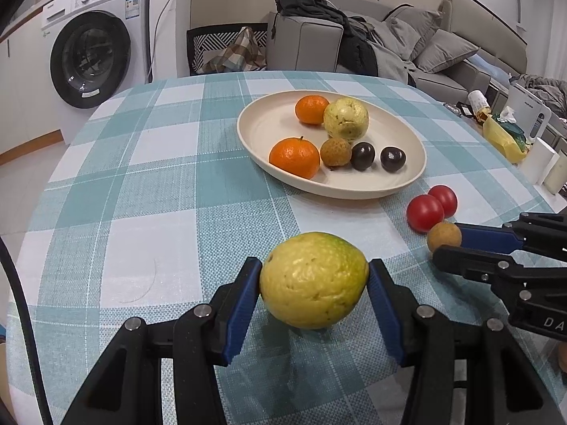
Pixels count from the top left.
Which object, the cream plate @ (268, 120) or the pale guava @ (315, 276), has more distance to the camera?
The cream plate, by depth.
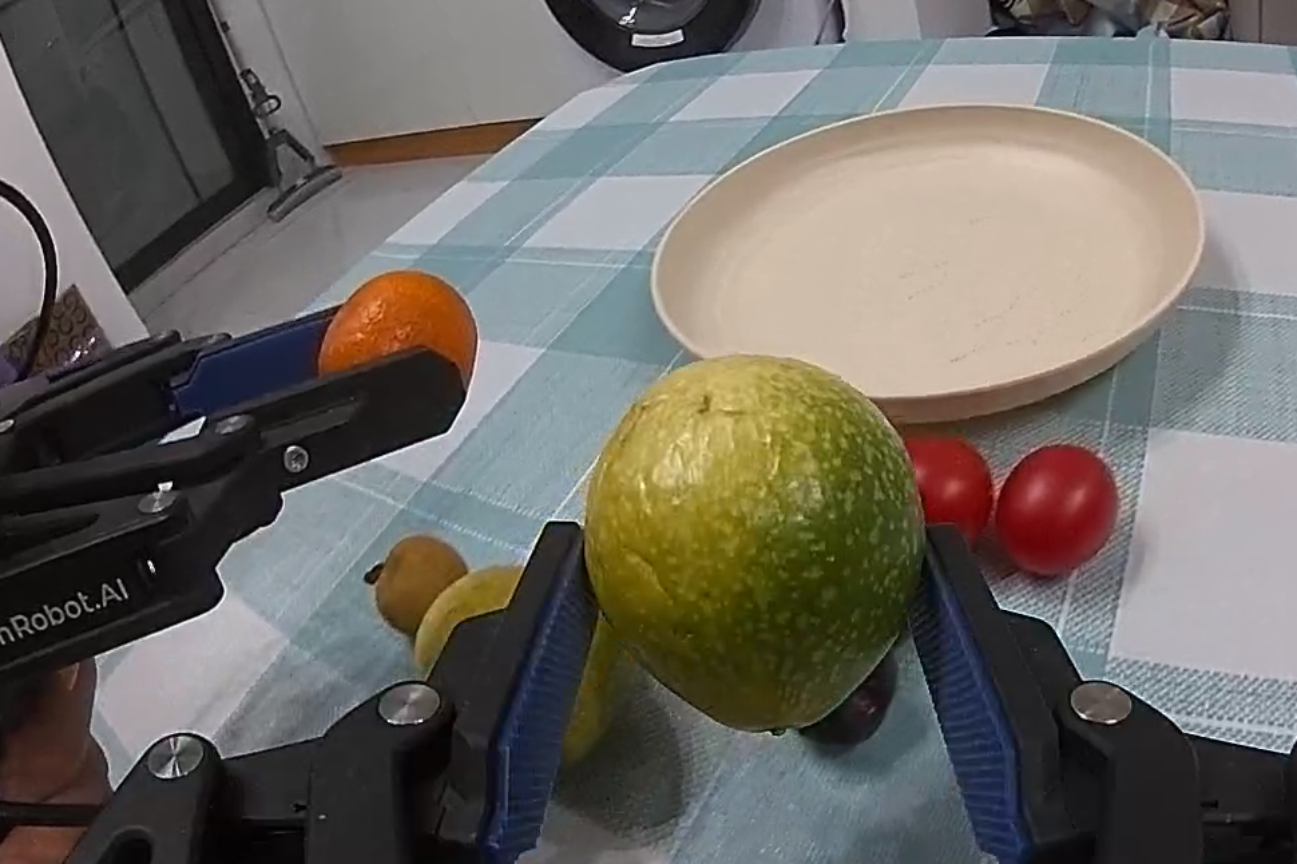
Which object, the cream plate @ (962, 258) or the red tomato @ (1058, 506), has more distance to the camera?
The cream plate, by depth.
